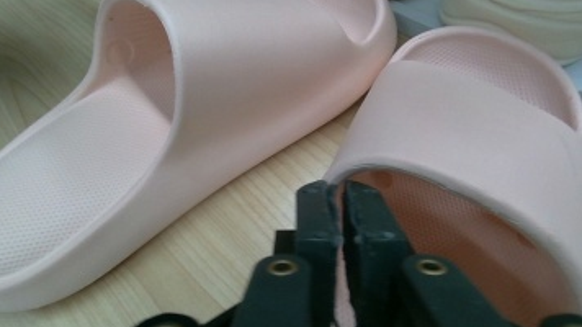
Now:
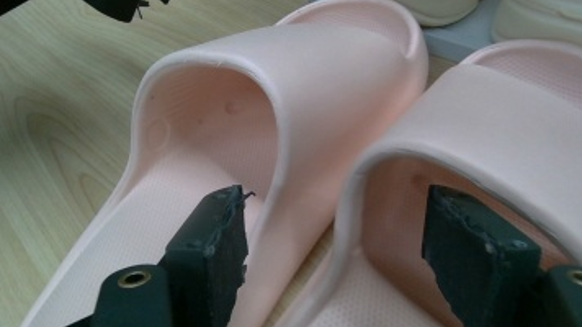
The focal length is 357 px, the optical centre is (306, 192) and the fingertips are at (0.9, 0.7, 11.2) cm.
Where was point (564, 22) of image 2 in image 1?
[492, 5]
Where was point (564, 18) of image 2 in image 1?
[492, 2]
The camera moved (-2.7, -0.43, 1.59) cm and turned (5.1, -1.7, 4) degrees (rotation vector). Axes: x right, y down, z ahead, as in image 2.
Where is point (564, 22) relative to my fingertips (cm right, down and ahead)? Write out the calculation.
In image 1: (492, 5)
Lens distortion: small
Without the rotation = (492, 5) rotated by (-5.1, 1.7, -4) degrees = (485, 29)
Shift in x = 485 − 564 = -79 px
Pixels from centre = 485 − 306 = 179 px
Depth = (focal length × move right − pixels from centre × move ahead) / shift = (357 × (-2.7) − 179 × 1.59) / (-79) = (-963.9 − 284.61) / (-79) = -1248.51 / (-79) = 15.8 cm
Right of the camera ≈ 11.6 cm
Down from the camera ≈ -7.6 cm
From the fingertips = (right, down, depth) − fingertips = (11.6, -7.6, 15.8) − (0.9, 0.7, 11.2) = (10.7, -8.3, 4.6) cm
Is that point where the fingertips would close? no
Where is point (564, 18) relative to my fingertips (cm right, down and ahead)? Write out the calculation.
In image 1: (492, 2)
Lens distortion: small
Without the rotation = (492, 2) rotated by (-5.1, 1.7, -4) degrees = (485, 26)
Shift in x = 485 − 564 = -79 px
Pixels from centre = 485 − 306 = 179 px
Depth = (focal length × move right − pixels from centre × move ahead) / shift = (357 × (-2.7) − 179 × 1.59) / (-79) = (-963.9 − 284.61) / (-79) = -1248.51 / (-79) = 15.8 cm
Right of the camera ≈ 11.6 cm
Down from the camera ≈ -7.8 cm
From the fingertips = (right, down, depth) − fingertips = (11.6, -7.8, 15.8) − (0.9, 0.7, 11.2) = (10.7, -8.5, 4.6) cm
Is that point where the fingertips would close? no
